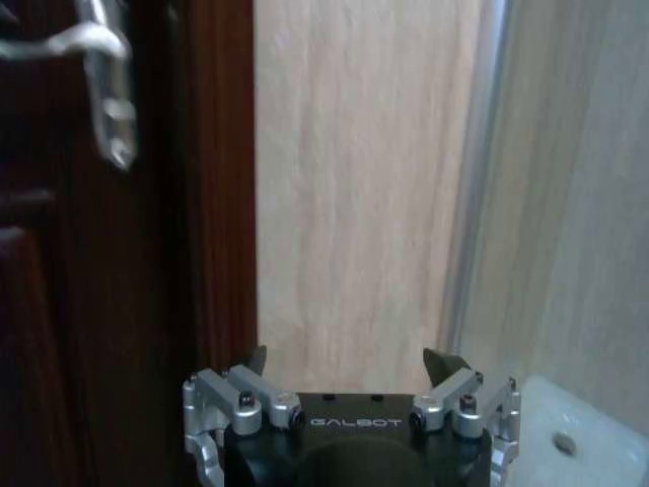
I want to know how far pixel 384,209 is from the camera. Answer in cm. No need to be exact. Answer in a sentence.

Pixel 384,209 sits 53 cm from the camera.

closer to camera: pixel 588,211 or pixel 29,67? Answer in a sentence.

In this photo, of pixel 588,211 and pixel 29,67, the one closer to the camera is pixel 29,67.

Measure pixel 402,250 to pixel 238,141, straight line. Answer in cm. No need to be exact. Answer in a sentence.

The distance from pixel 402,250 to pixel 238,141 is 33 cm.

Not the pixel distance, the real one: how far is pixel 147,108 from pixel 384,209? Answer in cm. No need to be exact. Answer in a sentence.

The vector from pixel 147,108 to pixel 384,209 has a length of 34 cm.

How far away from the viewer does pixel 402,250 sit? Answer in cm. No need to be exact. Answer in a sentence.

Pixel 402,250 is at a depth of 57 cm.

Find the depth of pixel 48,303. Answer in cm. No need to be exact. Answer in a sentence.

The z-distance from the camera to pixel 48,303 is 36 cm.

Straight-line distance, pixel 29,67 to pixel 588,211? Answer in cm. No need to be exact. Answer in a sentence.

The Euclidean distance from pixel 29,67 to pixel 588,211 measures 139 cm.

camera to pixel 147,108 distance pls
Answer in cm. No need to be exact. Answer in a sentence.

The range from the camera to pixel 147,108 is 37 cm.

